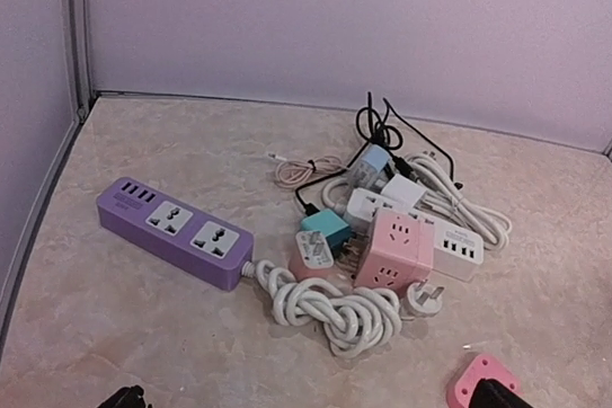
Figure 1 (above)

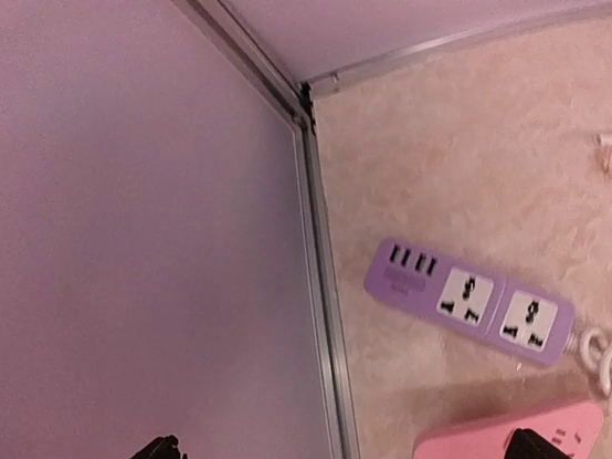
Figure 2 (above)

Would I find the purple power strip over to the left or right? Right.
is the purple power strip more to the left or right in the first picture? Left.
